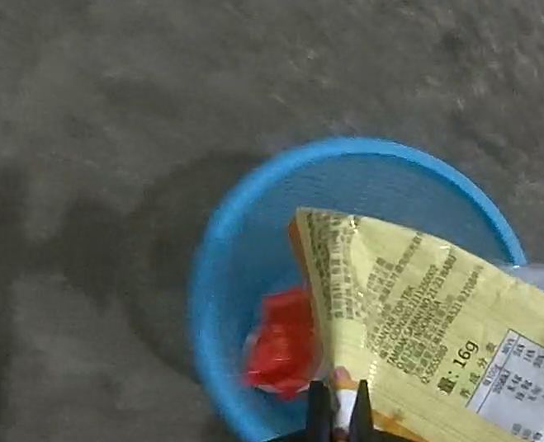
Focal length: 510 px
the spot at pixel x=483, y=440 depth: 12.5 cm
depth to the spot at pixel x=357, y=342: 14.0 cm
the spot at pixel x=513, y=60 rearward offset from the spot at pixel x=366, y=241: 55.4 cm
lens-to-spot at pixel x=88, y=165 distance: 57.0 cm
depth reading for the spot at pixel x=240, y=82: 62.9 cm
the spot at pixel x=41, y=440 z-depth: 45.7 cm
